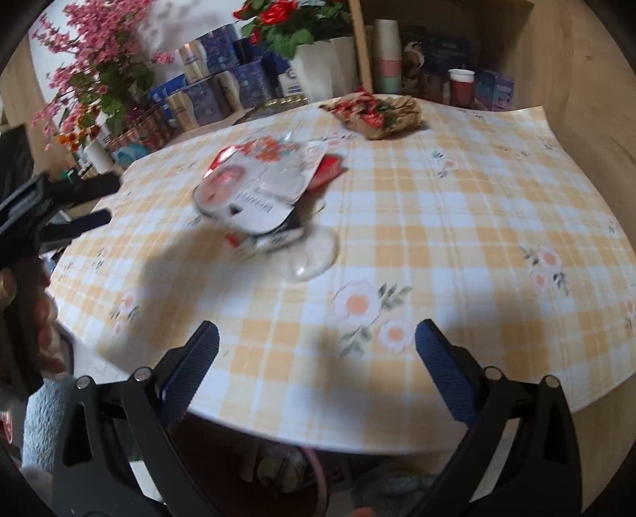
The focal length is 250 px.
**How far from the camera would you say the point at (224, 369) is? Round it.**
17 cm.

**Let me know the depth of the point at (251, 384). Round it.**
16 cm.

**how far is the point at (491, 287) from the point at (384, 236) in real life
Round it.**
11 cm.

**What's the camera depth reading for the point at (384, 236)? Round it.**
22 cm.

